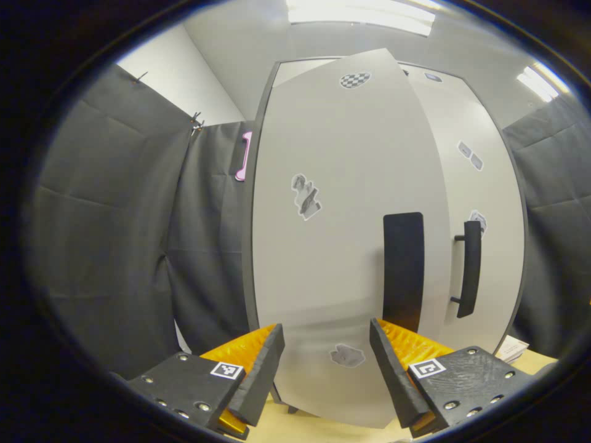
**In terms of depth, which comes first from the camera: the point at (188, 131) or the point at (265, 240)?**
The point at (265, 240) is nearer the lens.

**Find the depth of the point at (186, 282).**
Roughly 76.1 cm.

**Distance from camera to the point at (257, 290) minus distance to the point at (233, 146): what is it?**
Looks like -70.0 cm.

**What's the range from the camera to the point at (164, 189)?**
Its depth is about 81.8 cm.

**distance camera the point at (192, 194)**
Around 88.4 cm.

